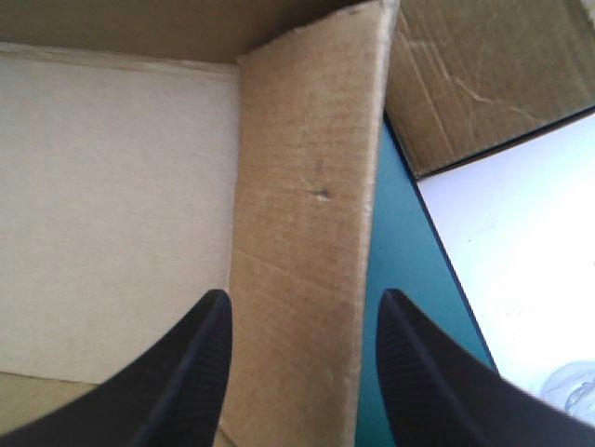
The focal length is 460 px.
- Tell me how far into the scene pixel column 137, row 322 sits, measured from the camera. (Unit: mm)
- It's roughly 246mm from the lens.
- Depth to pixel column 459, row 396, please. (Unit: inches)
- The depth is 3in.
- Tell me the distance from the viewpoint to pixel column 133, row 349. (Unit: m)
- Pixel column 133, row 349 sits about 0.25m away.
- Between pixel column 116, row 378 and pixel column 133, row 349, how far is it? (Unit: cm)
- Around 18cm.
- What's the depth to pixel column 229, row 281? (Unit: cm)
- Its depth is about 24cm.
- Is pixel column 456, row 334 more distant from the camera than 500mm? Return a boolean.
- false
